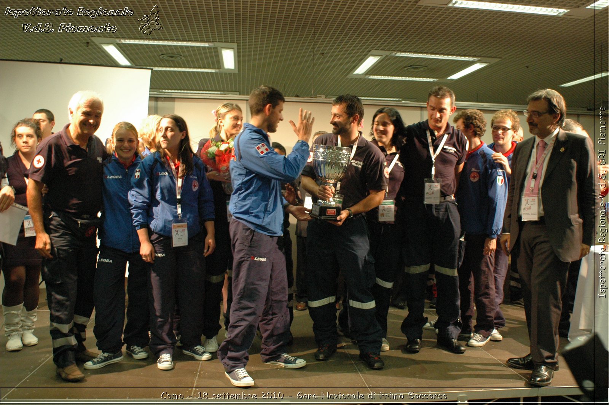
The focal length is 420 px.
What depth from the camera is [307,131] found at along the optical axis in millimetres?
2480

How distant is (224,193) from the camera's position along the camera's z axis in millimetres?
3021

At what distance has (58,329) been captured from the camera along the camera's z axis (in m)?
2.48

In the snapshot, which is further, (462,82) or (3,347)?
(462,82)

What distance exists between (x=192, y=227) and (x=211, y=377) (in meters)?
0.92

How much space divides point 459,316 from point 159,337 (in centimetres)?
217

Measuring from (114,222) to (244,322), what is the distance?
1063 mm

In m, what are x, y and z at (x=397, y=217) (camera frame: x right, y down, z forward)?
(0.66, 0.11, 3.01)

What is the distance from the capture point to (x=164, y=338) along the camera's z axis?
2.66 meters

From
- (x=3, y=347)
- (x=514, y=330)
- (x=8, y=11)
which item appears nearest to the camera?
(x=3, y=347)

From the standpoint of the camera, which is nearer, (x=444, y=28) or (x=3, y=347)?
(x=3, y=347)

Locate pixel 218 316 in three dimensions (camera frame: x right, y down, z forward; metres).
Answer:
(-0.60, 0.79, 2.94)

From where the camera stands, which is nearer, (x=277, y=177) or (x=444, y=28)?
(x=277, y=177)

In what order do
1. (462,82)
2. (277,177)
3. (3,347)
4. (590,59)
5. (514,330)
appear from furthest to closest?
(462,82)
(590,59)
(514,330)
(3,347)
(277,177)

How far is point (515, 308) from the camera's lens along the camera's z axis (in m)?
4.38

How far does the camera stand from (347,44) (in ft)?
19.5

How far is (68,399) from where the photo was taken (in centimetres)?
219

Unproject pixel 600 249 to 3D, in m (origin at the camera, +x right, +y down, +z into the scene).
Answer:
(2.22, 0.35, 3.17)

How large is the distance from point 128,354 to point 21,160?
1.66 meters

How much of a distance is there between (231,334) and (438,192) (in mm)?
1645

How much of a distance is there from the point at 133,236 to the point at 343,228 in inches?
53.4

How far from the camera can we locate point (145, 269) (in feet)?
9.09

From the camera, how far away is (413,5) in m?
4.71
